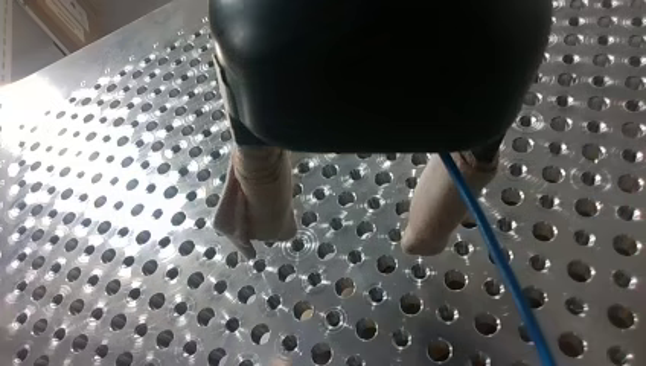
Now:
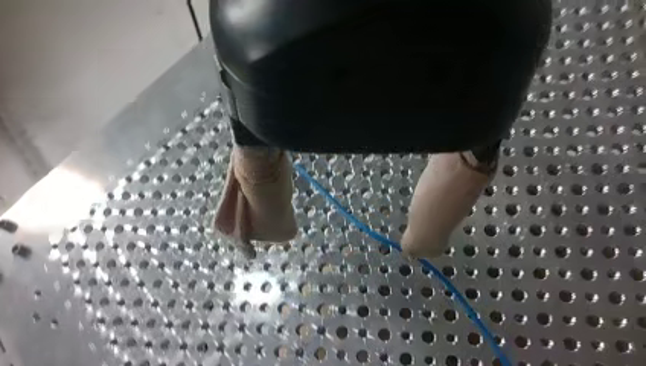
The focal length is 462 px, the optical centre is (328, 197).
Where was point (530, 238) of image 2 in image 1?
[618, 194]
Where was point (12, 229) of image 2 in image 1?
out of view
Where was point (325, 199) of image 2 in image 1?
hidden
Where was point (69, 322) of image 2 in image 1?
out of view
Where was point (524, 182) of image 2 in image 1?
[621, 118]
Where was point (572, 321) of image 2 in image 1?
out of view
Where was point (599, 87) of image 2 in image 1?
out of view
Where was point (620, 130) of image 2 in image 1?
out of view
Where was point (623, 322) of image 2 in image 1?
out of view
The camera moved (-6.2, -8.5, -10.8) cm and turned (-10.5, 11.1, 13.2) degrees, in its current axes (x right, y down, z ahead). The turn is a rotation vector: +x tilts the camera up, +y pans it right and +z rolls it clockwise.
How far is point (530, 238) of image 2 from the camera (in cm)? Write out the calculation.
Same point in image 1: (618, 194)
Lens distortion: small
With the camera's turn undone = (618, 194) rotated by (10.5, -11.1, -13.2) degrees = (495, 60)
Parallax in y = 60 - 238 = -178 px
Pixels from centre = 60 - 197 = -137 px
Depth = (focal length × move down - pixels from centre × move ahead) / parallax = (462 × (-8.5) - (-137) × (-10.8)) / (-178) = (-3927 - 1479.6) / (-178) = -5406.6 / (-178) = 30.4 cm
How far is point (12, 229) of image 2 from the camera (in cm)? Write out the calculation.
Same point in image 1: out of view, so can't triangulate
Depth ≈ 38.7 cm
